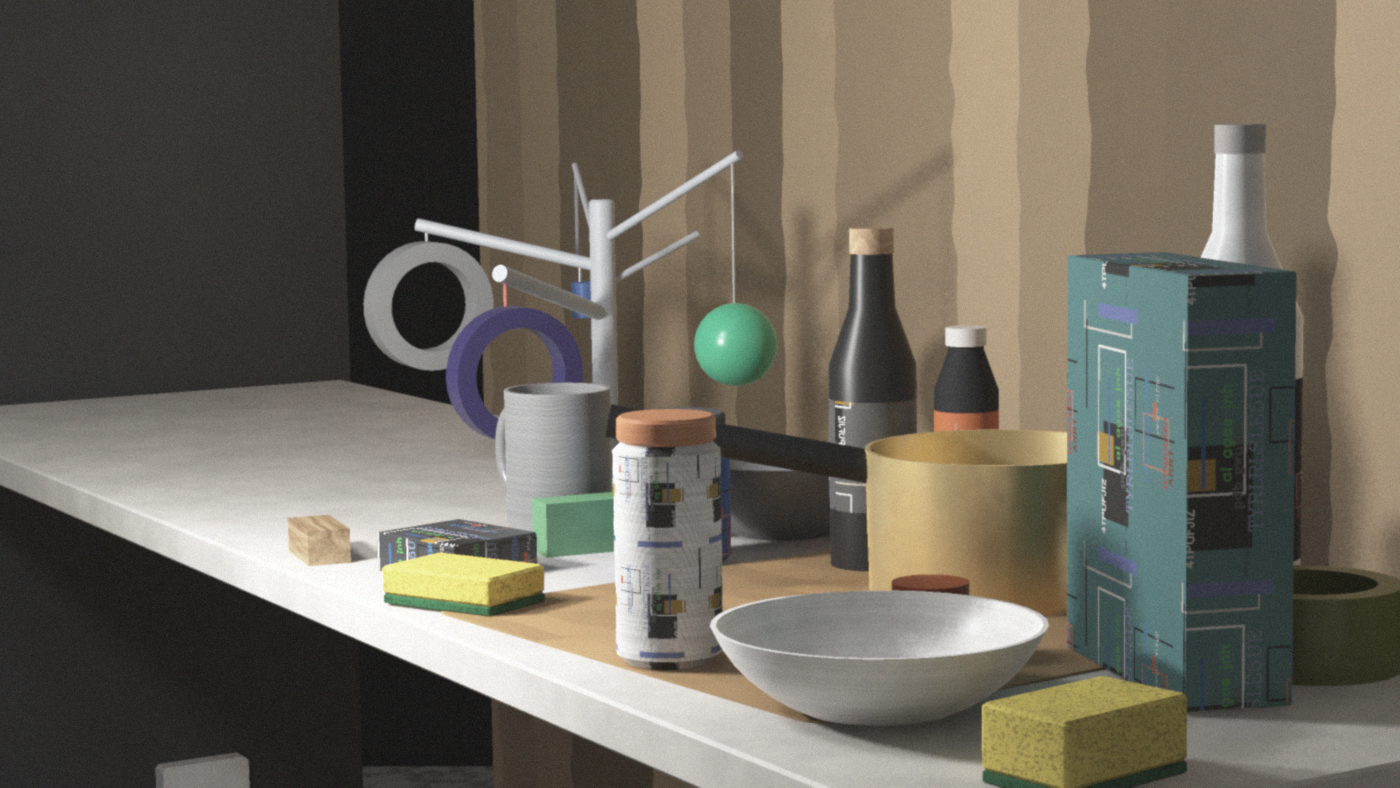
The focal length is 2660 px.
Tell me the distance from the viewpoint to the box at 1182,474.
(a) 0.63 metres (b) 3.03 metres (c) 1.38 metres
c
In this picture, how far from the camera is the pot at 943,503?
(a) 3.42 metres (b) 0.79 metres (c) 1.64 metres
c
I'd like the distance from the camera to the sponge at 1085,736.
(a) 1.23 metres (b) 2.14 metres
a
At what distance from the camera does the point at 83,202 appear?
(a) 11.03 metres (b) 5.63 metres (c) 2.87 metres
c
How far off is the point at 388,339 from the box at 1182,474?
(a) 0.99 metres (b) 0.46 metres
a
